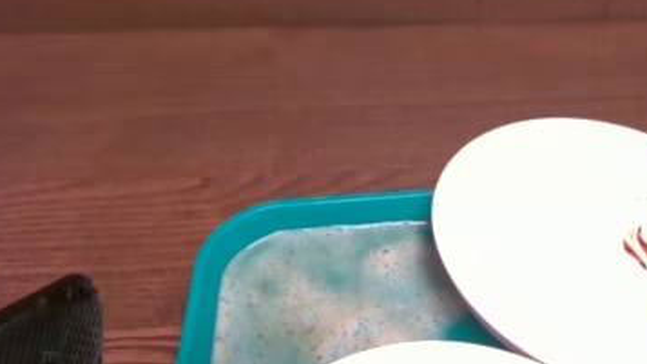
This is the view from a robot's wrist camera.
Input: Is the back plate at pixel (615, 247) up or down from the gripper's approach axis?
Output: down
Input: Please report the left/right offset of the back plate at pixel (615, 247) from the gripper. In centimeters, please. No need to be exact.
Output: 13 centimeters right
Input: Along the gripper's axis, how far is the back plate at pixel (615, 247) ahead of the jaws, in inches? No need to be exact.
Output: 8 inches
